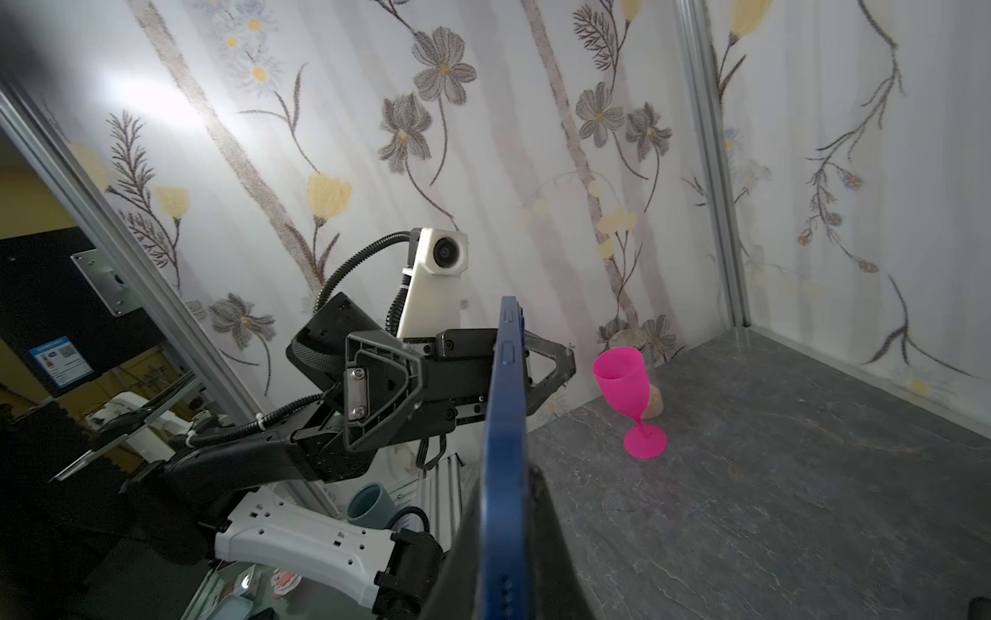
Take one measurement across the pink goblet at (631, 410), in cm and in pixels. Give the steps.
Actual size ≈ 18.8 cm
Edges: (613, 349), (646, 458)
Apparent size = √((646 − 613)² + (458 − 349)²) = 114 px
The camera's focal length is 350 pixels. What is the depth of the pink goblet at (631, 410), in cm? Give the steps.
Depth = focal length × actual size ÷ apparent size = 350 × 18.8 ÷ 114 = 57.7 cm
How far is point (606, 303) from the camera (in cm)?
77.9
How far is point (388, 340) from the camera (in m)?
0.208
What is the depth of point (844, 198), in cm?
54.0
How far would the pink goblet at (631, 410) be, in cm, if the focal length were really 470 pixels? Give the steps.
Depth = focal length × actual size ÷ apparent size = 470 × 18.8 ÷ 114 = 77.5 cm
